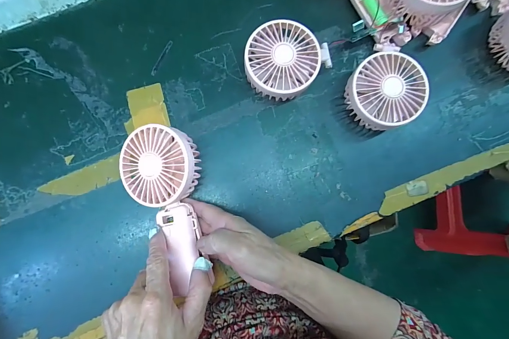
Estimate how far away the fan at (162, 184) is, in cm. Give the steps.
Edges: (175, 128), (175, 296)
Real span ≈ 17.8 cm
Span in the image = 296 - 128 = 168 px
Focal length ≈ 270 px
Depth = focal length · real span / span in the image = 270 · 17.8 / 168 = 28.6 cm
